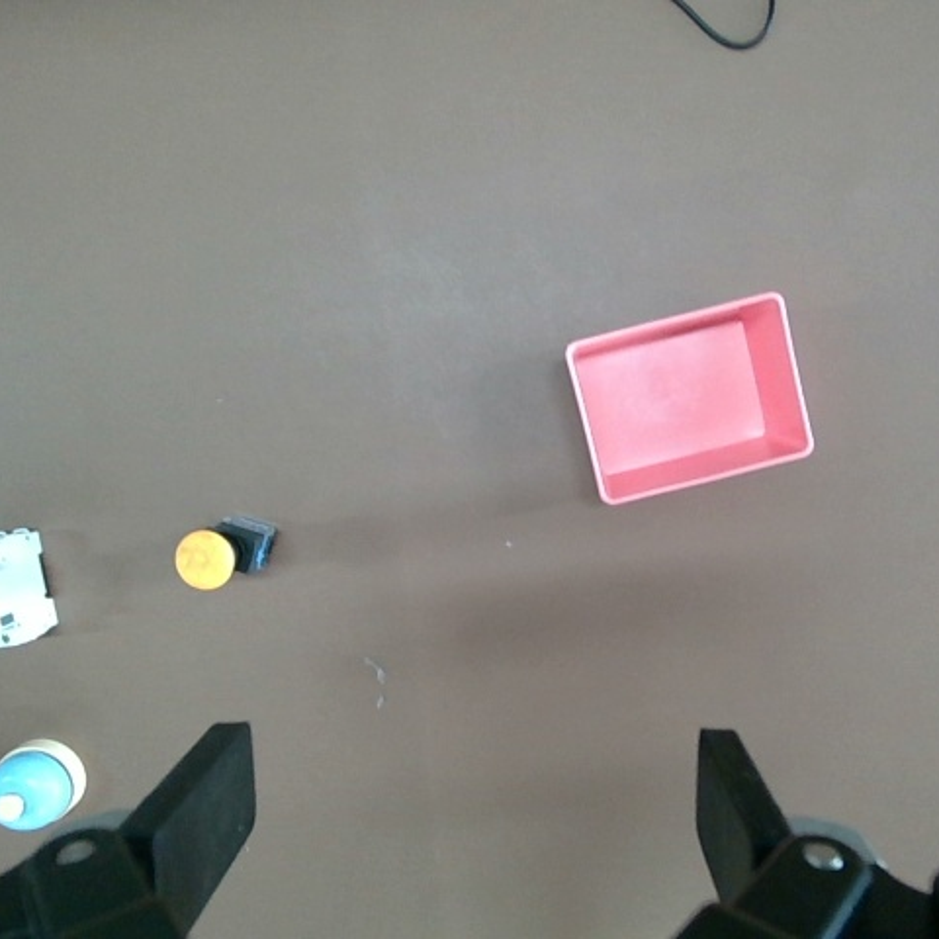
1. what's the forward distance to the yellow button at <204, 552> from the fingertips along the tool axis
Looks like 0.324 m.
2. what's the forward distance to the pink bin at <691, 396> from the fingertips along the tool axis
Looks like 0.404 m.
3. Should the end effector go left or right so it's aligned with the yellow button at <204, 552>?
Pretty sure it's left.
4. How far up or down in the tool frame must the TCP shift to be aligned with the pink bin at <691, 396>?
In the tool frame, the vertical correction needed to align with the pink bin at <691, 396> is 0.070 m up.
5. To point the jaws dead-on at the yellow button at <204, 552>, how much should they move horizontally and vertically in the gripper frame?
Move 0.198 m to the left and 0.029 m down.
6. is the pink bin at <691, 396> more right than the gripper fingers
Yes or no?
yes
